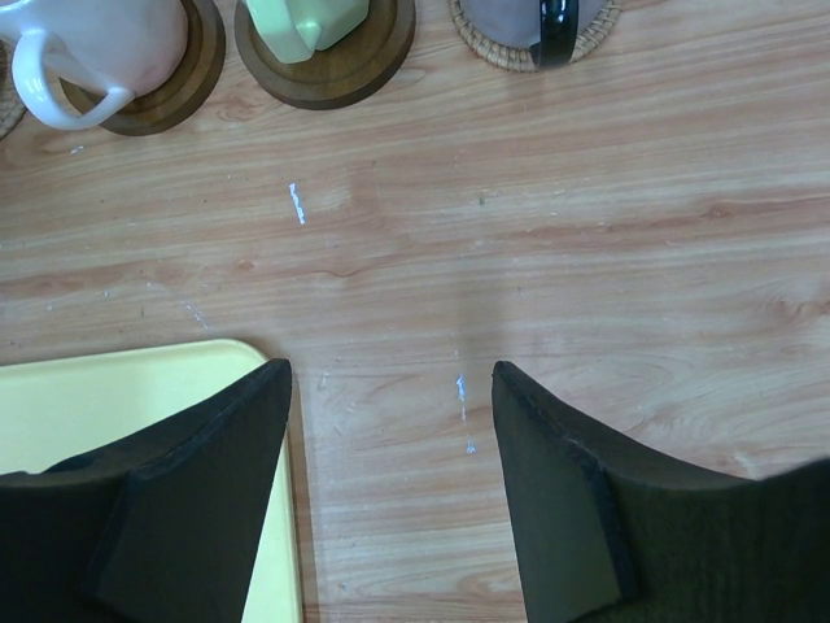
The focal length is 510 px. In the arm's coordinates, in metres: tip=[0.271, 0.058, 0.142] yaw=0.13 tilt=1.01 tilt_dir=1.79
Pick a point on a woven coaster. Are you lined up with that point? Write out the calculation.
Woven coaster: at (514, 59)
Going straight down, the gripper lands at: (431, 375)
Error right in the image ≈ 0.049 m
Error up in the image ≈ 0.176 m
Image right, in the arm's axes = (cos(yaw), sin(yaw)) = (cos(0.13), sin(0.13)) = (0.992, 0.130)
Image up, in the arm's axes = (-sin(yaw), cos(yaw)) = (-0.130, 0.992)
Move = error right × image right + error up × image up = 0.049 × (0.992, 0.130) + 0.176 × (-0.130, 0.992) = (0.026, 0.181) m
Goal = tip + move = (0.271, 0.058) + (0.026, 0.181) = (0.297, 0.239) m
Length of the move = √(0.026² + 0.181²) = 0.183 m
Lined up (within 0.02 m)? 0.183 ≥ 0.02, so no
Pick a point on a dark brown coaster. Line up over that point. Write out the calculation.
Dark brown coaster: at (346, 72)
Going straight down, the gripper lands at: (431, 375)
Error right in the image ≈ -0.046 m
Error up in the image ≈ 0.173 m
Image right, in the arm's axes = (cos(yaw), sin(yaw)) = (cos(0.13), sin(0.13)) = (0.992, 0.130)
Image up, in the arm's axes = (-sin(yaw), cos(yaw)) = (-0.130, 0.992)
Move = error right × image right + error up × image up = -0.046 × (0.992, 0.130) + 0.173 × (-0.130, 0.992) = (-0.068, 0.166) m
Goal = tip + move = (0.271, 0.058) + (-0.068, 0.166) = (0.203, 0.224) m
Length of the move = √((-0.068)² + 0.166²) = 0.179 m
Lined up before the move (within 0.02 m)? 0.179 ≥ 0.02, so no
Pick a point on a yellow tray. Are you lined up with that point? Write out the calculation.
Yellow tray: at (68, 408)
Going straight down, the gripper lands at: (431, 375)
Error right in the image ≈ -0.220 m
Error up in the image ≈ -0.020 m
Image right, in the arm's axes = (cos(yaw), sin(yaw)) = (cos(0.13), sin(0.13)) = (0.992, 0.130)
Image up, in the arm's axes = (-sin(yaw), cos(yaw)) = (-0.130, 0.992)
Move = error right × image right + error up × image up = -0.220 × (0.992, 0.130) + (-0.020) × (-0.130, 0.992) = (-0.216, -0.048) m
Goal = tip + move = (0.271, 0.058) + (-0.216, -0.048) = (0.055, 0.010) m
Length of the move = √((-0.216)² + (-0.048)²) = 0.221 m
Lined up (within 0.02 m)? 0.221 ≥ 0.02, so no
